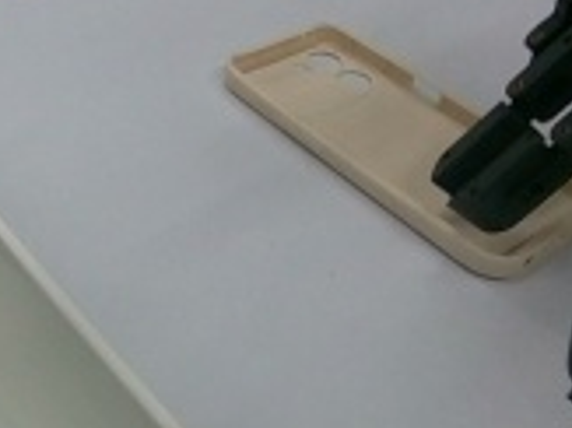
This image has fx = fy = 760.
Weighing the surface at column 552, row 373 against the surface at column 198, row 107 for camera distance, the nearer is the surface at column 552, row 373.
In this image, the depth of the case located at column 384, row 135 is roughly 37.3 centimetres.
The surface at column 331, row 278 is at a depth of 29.8 centimetres.
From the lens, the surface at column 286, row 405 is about 25.3 centimetres away.
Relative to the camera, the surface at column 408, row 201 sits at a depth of 32.9 centimetres.
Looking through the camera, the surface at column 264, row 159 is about 34.5 centimetres away.
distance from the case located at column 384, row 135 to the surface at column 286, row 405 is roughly 16.2 centimetres
